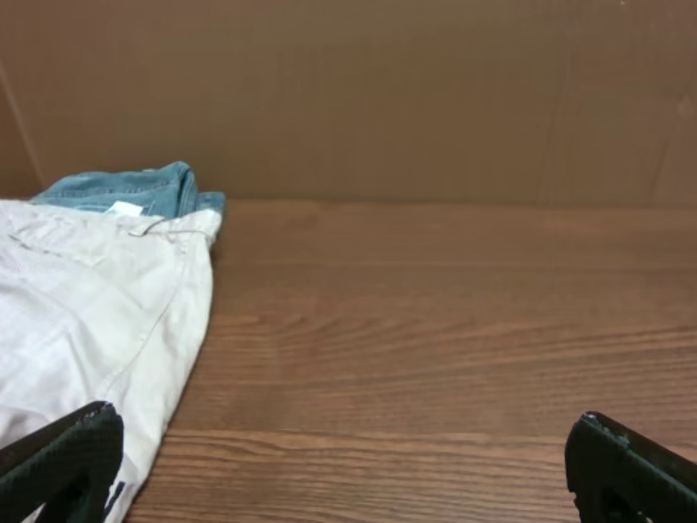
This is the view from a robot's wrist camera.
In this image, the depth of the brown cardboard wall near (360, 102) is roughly 0.56 m.
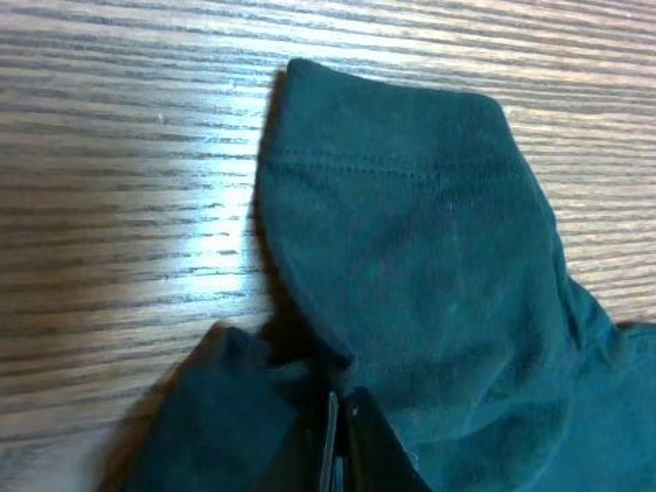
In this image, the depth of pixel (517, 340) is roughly 0.14 m.
